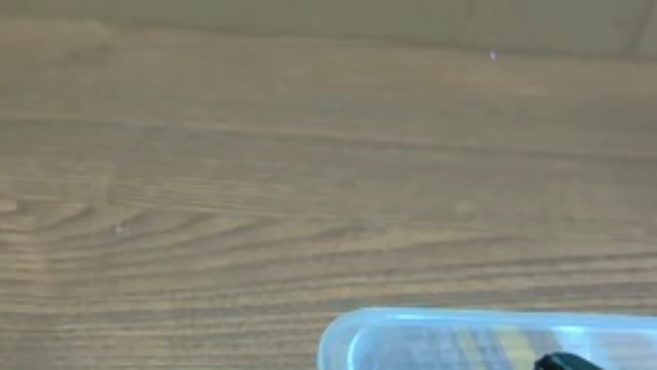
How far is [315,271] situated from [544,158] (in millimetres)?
206

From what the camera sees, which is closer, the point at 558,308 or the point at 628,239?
the point at 558,308

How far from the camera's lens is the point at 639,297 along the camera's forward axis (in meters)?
0.42

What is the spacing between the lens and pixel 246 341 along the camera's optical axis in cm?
33.4

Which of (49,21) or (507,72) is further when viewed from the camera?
(507,72)

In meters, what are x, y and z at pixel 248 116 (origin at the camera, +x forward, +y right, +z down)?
(0.497, -0.054, -0.045)

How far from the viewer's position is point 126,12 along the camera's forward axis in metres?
0.59

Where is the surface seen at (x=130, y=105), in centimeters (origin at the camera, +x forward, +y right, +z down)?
(48.1, -13.0, -5.2)

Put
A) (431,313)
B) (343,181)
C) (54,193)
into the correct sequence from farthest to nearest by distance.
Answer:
(343,181)
(54,193)
(431,313)

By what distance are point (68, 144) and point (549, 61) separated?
41.0 cm

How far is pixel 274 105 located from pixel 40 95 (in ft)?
0.52

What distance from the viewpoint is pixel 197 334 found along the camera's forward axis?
0.33 m

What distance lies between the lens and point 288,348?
337 mm

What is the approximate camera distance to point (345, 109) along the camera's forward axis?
0.53 meters

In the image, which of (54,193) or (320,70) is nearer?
(54,193)

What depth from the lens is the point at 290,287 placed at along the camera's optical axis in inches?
14.50

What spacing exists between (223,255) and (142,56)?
227mm

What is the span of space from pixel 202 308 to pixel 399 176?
0.17 m

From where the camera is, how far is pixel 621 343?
0.784 ft

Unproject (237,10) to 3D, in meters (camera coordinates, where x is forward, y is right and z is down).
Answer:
(0.602, -0.074, -0.142)

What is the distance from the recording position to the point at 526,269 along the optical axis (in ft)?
1.37

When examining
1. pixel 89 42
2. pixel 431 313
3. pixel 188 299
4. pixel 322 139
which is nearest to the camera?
pixel 431 313

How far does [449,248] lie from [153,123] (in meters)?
0.19
